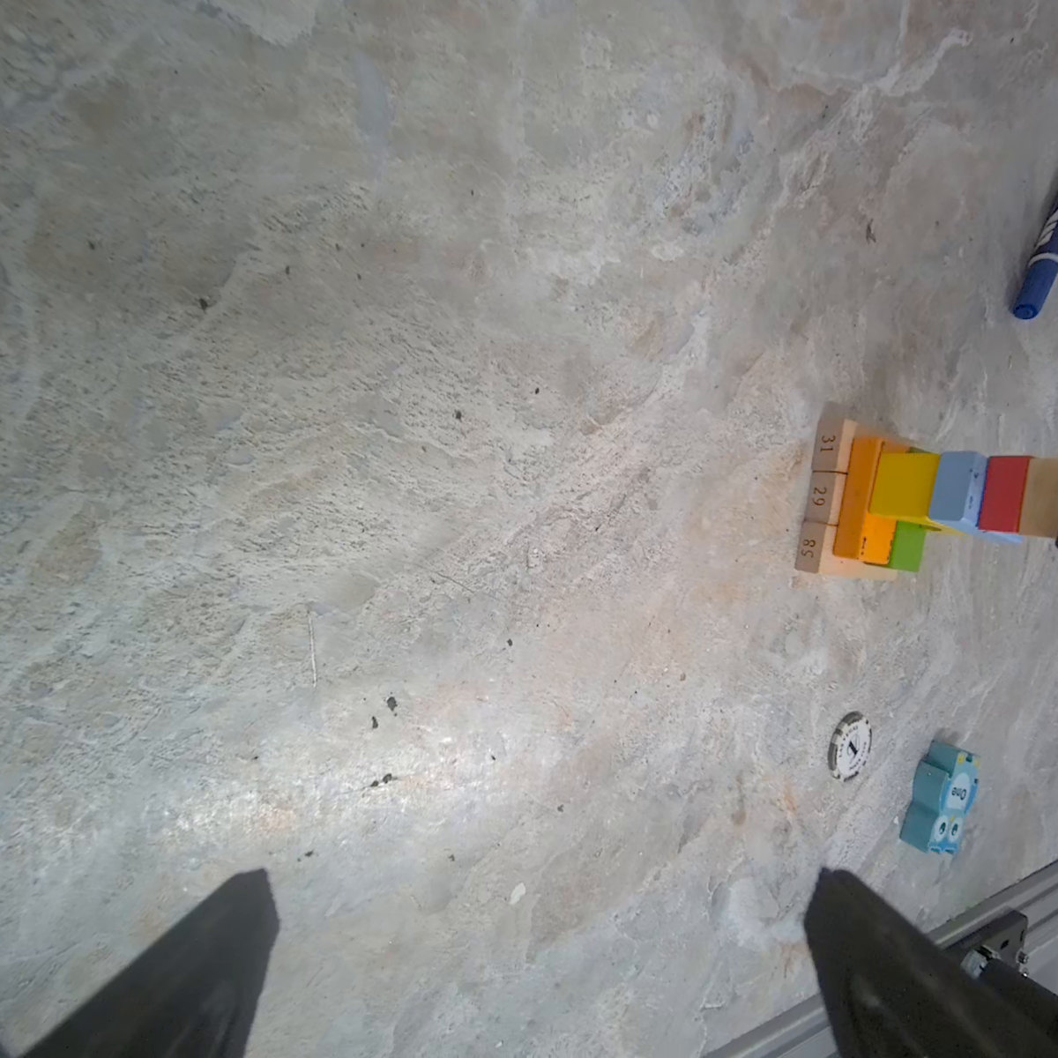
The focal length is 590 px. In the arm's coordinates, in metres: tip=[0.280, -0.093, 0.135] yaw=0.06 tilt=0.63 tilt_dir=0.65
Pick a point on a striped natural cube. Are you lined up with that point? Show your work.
Striped natural cube: at (1048, 495)
Spot straight below the gripper: (342, 679)
Gap right in the image ~ 0.259 m
Gap up in the image ~ 0.056 m
Image right, in the arm's axes = (cos(yaw), sin(yaw)) = (cos(0.06), sin(0.06)) = (0.998, 0.060)
Image up, in the arm's axes = (-sin(yaw), cos(yaw)) = (-0.060, 0.998)
Move = gap right * image right + gap up * image up = 0.259 * (0.998, 0.060) + 0.056 * (-0.060, 0.998) = (0.255, 0.071) m
New position = tip + move = (0.280, -0.093) + (0.255, 0.071) = (0.535, -0.022) m
Length of the move = sqrt(0.255**2 + 0.071**2) = 0.265 m
Lined up (within 0.02 m)? 0.265 >= 0.02, so no
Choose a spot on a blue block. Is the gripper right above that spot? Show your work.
Blue block: at (957, 490)
Spot straight below the gripper: (342, 679)
Gap right in the image ~ 0.248 m
Gap up in the image ~ 0.057 m
Image right, in the arm's axes = (cos(yaw), sin(yaw)) = (cos(0.06), sin(0.06)) = (0.998, 0.060)
Image up, in the arm's axes = (-sin(yaw), cos(yaw)) = (-0.060, 0.998)
Move = gap right * image right + gap up * image up = 0.248 * (0.998, 0.060) + 0.057 * (-0.060, 0.998) = (0.244, 0.072) m
New position = tip + move = (0.280, -0.093) + (0.244, 0.072) = (0.524, -0.021) m
Length of the move = sqrt(0.244**2 + 0.072**2) = 0.254 m
Lined up (within 0.02 m)? 0.254 >= 0.02, so no
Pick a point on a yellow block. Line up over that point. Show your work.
Yellow block: at (905, 483)
Spot straight below the gripper: (342, 679)
Gap right in the image ~ 0.250 m
Gap up in the image ~ 0.059 m
Image right, in the arm's axes = (cos(yaw), sin(yaw)) = (cos(0.06), sin(0.06)) = (0.998, 0.060)
Image up, in the arm's axes = (-sin(yaw), cos(yaw)) = (-0.060, 0.998)
Move = gap right * image right + gap up * image up = 0.250 * (0.998, 0.060) + 0.059 * (-0.060, 0.998) = (0.246, 0.074) m
New position = tip + move = (0.280, -0.093) + (0.246, 0.074) = (0.526, -0.019) m
Length of the move = sqrt(0.246**2 + 0.074**2) = 0.257 m
Lined up already (within 0.02 m)? 0.257 >= 0.02, so no
